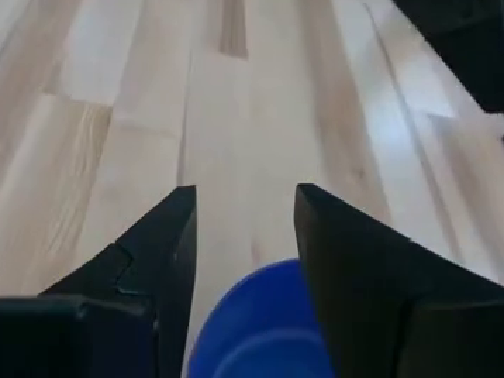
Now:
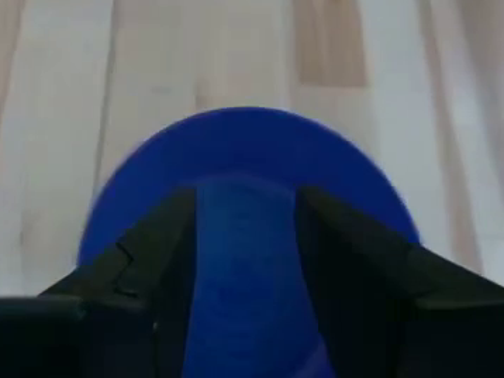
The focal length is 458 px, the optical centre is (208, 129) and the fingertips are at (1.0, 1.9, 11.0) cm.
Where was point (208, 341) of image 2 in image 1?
out of view
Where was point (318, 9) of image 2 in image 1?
[350, 184]
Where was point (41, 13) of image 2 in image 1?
[116, 166]
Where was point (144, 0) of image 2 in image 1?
[204, 163]
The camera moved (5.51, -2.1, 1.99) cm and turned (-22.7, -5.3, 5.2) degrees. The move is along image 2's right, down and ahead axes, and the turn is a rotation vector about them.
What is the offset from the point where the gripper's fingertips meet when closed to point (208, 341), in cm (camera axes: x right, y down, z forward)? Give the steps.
Same point in image 1: out of view, so can't triangulate
Estimated depth: about 16.2 cm
Right of the camera = (x - centre x) * depth / focal length = (208 - 208) * 16.2 / 458 = 0.0 cm
Down from the camera = (y - centre y) * depth / focal length = (341 - 129) * 16.2 / 458 = 7.5 cm
From the fingertips = (right, down, depth) - fingertips = (0.0, 7.5, 16.2) - (1.0, 1.9, 11.0) = (-1.0, 5.6, 5.2) cm
If I closed now, would that point be between the fingertips? no
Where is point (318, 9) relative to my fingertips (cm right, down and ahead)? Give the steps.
Same point in image 1: (350, 184)
Lens distortion: small
Without the rotation = (350, 184) rotated by (22.7, 5.3, -5.2) degrees = (401, -19)
Shift in x = 401 - 318 = 83 px
Pixels from centre = 401 - 208 = 193 px
Depth = (focal length * move right - pixels from centre * move ahead) / shift = (458 * 5.51 - 193 * 1.99) / 83 = (2523.58 - 384.07) / 83 = 2139.51 / 83 = 25.8 cm
Right of the camera = (x - centre x) * depth / focal length = (318 - 208) * 25.8 / 458 = 6.2 cm
Down from the camera = (y - centre y) * depth / focal length = (9 - 129) * 25.8 / 458 = -6.8 cm
From the fingertips = (right, down, depth) - fingertips = (6.2, -6.8, 25.8) - (1.0, 1.9, 11.0) = (5.2, -8.7, 14.8) cm
If I closed now, would that point be between the fingertips? no
